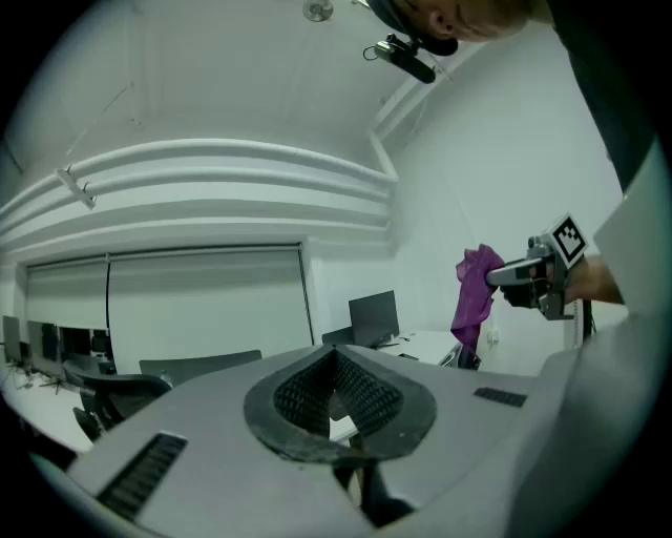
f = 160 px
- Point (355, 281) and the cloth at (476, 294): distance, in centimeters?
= 118.3
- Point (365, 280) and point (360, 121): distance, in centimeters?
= 201.4
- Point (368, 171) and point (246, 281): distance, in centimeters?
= 120.9
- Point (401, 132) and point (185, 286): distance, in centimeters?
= 264.6
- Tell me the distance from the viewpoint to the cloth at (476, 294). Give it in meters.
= 0.218
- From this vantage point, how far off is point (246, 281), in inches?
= 45.5
